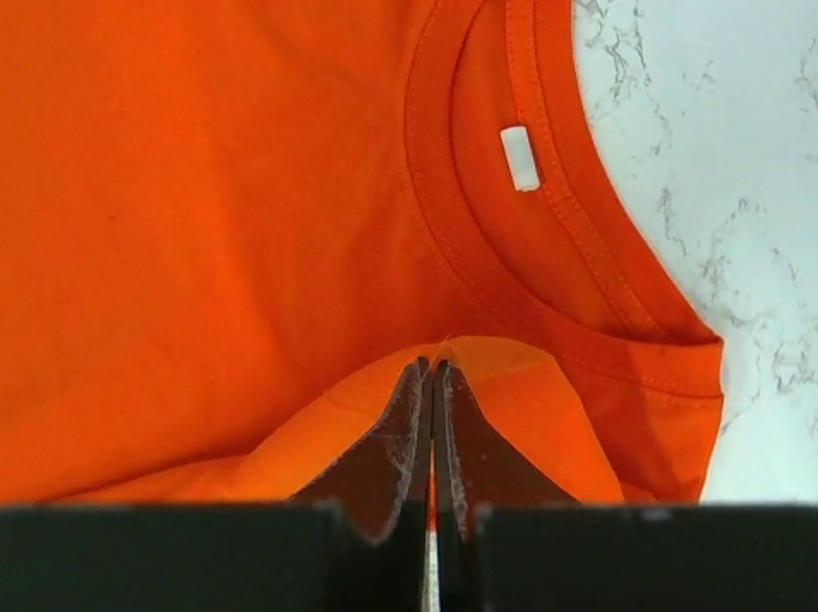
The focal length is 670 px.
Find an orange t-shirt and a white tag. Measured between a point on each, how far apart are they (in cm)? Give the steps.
Orange t-shirt: pixel (203, 108), depth ≈ 29.7 cm
White tag: pixel (517, 138), depth ≈ 27.9 cm
Difference across the image ≈ 13.9 cm
Depth difference = 29.7 − 27.9 = 1.8 cm
Straight-line distance = √(difference across the image² + depth difference²) = √(13.9² + 1.8²) = 14.0 cm
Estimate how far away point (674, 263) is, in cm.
28.2
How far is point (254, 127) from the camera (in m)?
0.295
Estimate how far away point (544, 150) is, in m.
0.281
